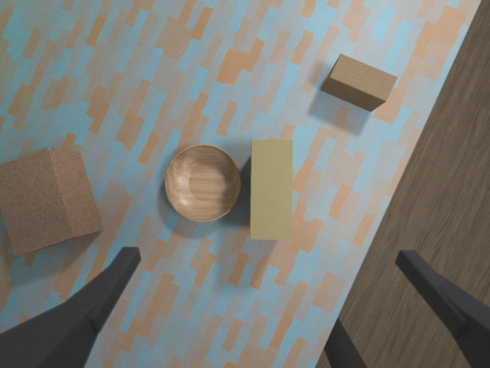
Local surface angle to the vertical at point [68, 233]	90°
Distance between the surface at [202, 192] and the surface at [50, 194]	20 cm
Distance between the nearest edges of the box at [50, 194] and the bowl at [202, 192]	12 cm
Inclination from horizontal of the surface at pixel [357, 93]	89°
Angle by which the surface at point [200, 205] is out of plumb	64°
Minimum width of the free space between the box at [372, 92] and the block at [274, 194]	10 cm
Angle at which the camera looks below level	86°
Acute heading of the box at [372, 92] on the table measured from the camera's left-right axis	25°
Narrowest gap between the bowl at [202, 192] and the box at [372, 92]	16 cm
